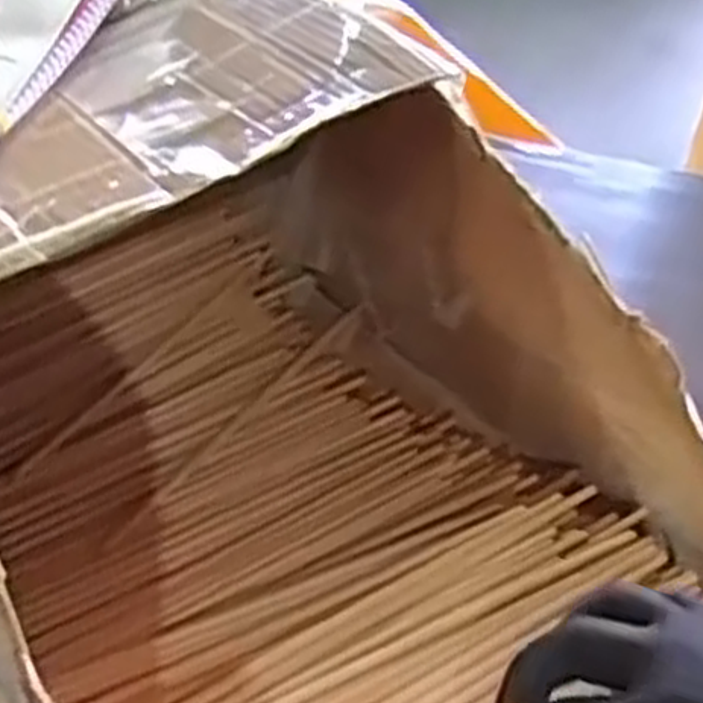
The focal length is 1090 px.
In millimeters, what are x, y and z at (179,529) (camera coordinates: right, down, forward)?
(-86, 89, 534)

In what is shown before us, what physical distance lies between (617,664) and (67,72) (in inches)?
14.51

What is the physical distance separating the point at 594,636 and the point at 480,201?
0.223 metres

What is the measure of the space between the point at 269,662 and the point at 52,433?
0.671ft

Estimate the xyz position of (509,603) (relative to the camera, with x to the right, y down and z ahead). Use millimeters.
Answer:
(67, 108, 462)

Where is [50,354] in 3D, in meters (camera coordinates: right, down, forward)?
(-0.172, 0.002, 0.611)

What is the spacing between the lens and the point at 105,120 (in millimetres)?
493

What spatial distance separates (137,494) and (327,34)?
0.815ft

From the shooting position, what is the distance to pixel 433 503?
0.529 meters

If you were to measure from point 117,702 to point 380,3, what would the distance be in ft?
3.168

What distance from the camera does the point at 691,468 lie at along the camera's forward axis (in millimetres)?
490

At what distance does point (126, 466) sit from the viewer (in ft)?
1.889

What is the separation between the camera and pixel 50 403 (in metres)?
0.594

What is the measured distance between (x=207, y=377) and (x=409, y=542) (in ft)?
0.575

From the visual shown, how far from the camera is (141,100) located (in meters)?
0.504

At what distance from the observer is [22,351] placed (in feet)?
2.008

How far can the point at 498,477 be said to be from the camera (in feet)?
1.787

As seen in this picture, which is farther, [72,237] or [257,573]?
[257,573]

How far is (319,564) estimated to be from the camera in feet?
1.647
